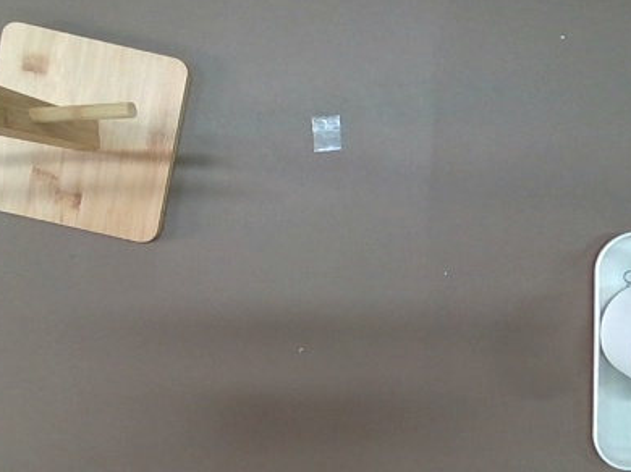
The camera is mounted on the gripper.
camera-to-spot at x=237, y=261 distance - 554 mm.
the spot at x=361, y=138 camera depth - 547 mm.
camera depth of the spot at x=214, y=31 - 544 mm.
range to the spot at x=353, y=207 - 551 mm.
